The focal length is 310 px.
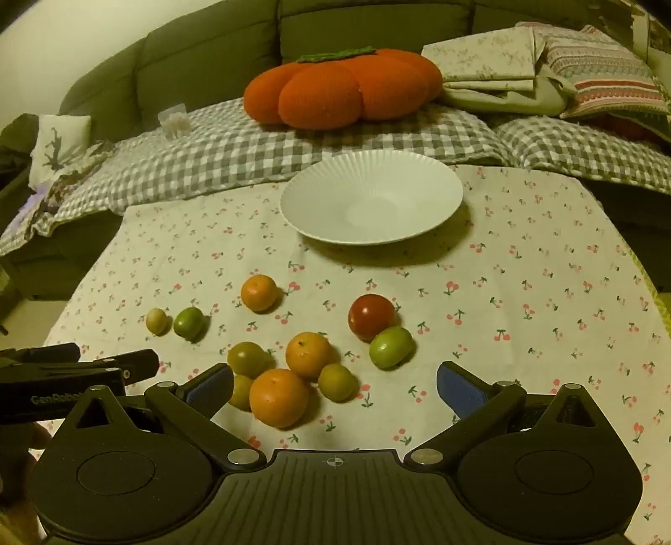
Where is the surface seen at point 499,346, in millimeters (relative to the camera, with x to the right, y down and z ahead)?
(132, 46, 228)

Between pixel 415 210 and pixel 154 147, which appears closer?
pixel 415 210

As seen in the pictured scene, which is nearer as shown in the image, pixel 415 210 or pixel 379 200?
pixel 415 210

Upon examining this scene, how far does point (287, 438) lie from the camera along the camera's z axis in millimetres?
206

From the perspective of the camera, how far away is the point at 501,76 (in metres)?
0.438

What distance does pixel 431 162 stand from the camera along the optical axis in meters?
0.374

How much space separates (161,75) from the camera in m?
0.796

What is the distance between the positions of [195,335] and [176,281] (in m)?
0.100

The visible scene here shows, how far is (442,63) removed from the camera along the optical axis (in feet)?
1.785

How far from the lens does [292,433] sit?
0.685 feet

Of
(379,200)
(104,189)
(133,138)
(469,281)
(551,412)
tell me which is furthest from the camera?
(133,138)

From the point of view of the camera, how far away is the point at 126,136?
2.927 ft

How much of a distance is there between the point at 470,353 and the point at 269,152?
0.413 meters

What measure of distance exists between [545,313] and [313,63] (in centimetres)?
51.3

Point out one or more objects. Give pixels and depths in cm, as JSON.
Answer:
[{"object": "sofa", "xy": [201, 63], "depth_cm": 76.6}, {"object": "large orange", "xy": [278, 398], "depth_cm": 20.2}]

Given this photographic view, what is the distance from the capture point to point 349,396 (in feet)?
0.731

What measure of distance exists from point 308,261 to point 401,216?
0.403ft

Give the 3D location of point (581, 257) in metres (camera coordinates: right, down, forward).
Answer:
(0.275, -0.036, 0.272)
